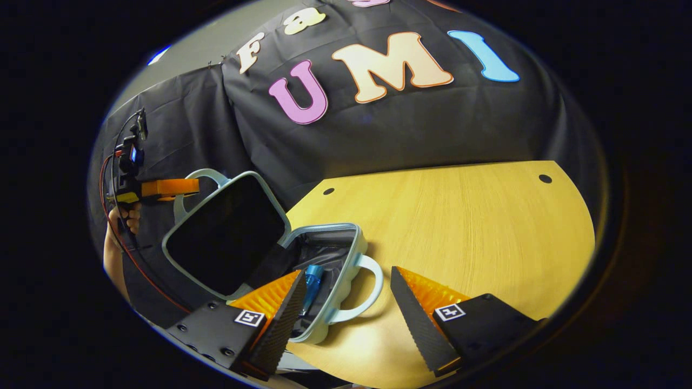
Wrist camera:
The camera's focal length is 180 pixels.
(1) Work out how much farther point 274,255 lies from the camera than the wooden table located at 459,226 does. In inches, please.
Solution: 2.4
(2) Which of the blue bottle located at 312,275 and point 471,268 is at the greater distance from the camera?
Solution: blue bottle located at 312,275
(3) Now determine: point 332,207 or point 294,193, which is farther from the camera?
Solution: point 294,193
